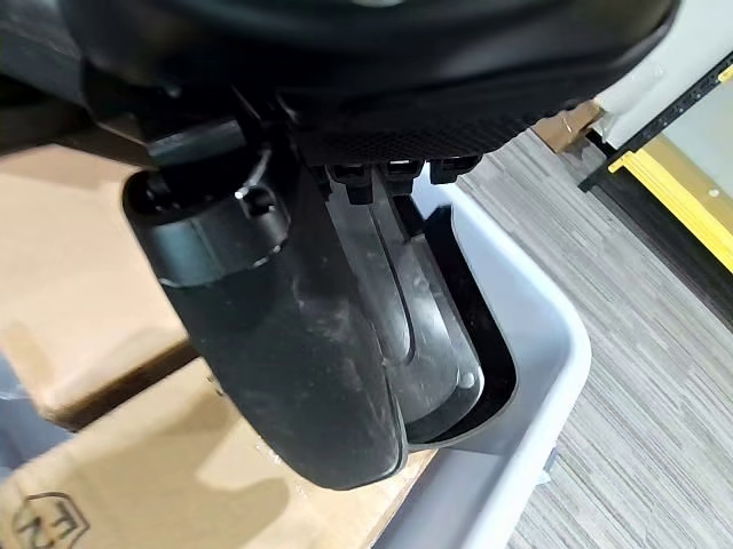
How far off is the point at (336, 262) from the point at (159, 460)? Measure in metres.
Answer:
approx. 0.162 metres
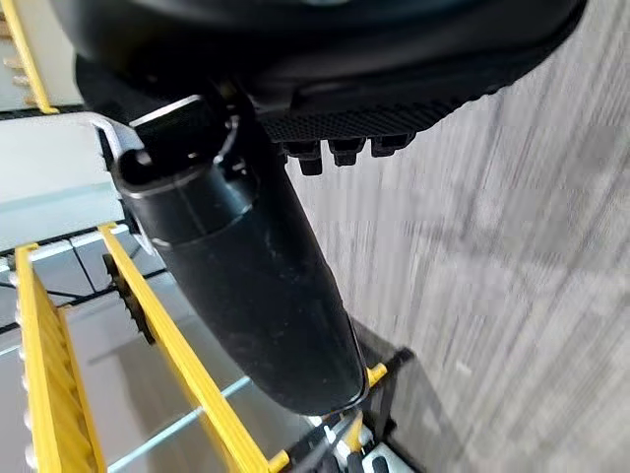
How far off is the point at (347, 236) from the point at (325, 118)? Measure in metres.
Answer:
approx. 0.983 metres
